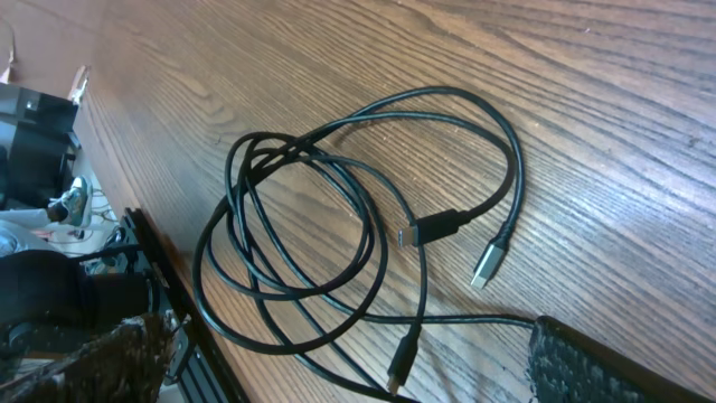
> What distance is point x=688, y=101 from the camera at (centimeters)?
It's about 17 cm away.
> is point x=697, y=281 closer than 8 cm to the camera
No.
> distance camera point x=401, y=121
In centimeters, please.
About 27 cm from the camera.
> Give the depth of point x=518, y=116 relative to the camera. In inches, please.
Depth: 9 in.
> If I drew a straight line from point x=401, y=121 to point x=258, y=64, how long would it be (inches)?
Roughly 8 in in a straight line.
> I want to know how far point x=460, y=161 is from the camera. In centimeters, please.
About 24 cm.
